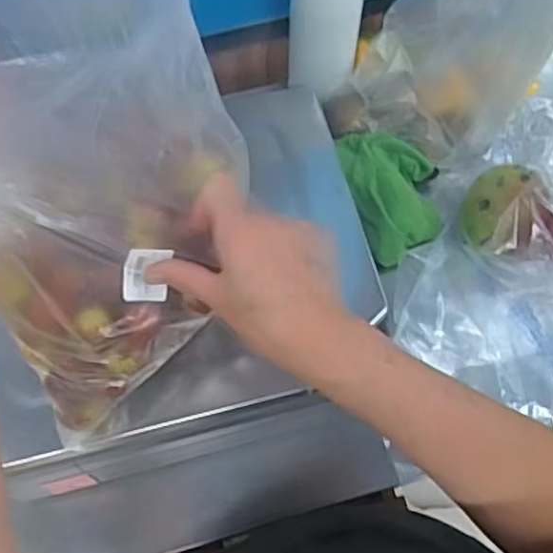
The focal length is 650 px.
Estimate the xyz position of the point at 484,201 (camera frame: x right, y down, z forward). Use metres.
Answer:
(0.215, -0.077, 0.671)

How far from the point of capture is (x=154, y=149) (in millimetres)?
367

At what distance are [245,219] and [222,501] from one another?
0.367 meters

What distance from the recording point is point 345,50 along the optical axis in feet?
2.313

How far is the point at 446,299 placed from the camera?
0.668m

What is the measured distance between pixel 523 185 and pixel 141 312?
0.421m

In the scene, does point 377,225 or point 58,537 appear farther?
point 377,225

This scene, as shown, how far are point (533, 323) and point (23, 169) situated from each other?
51.9cm

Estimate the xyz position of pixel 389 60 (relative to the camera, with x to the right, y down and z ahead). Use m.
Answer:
(0.123, -0.235, 0.704)

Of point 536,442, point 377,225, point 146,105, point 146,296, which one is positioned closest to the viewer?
point 146,105

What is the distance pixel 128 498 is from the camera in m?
0.638

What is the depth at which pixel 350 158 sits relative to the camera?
0.742 meters

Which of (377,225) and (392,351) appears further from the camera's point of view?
(377,225)

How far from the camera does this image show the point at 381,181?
0.710 m

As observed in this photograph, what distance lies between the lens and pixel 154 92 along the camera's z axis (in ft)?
1.091

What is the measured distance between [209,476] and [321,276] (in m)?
0.331

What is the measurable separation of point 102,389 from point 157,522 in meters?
0.234

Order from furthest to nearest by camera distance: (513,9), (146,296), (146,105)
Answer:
(513,9) → (146,296) → (146,105)

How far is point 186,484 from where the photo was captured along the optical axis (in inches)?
25.49

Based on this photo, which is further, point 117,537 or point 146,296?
point 117,537

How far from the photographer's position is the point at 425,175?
738 millimetres

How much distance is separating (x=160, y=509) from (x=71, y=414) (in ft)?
0.668

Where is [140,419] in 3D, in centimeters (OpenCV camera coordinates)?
(-11.3, 12.0, 54.9)
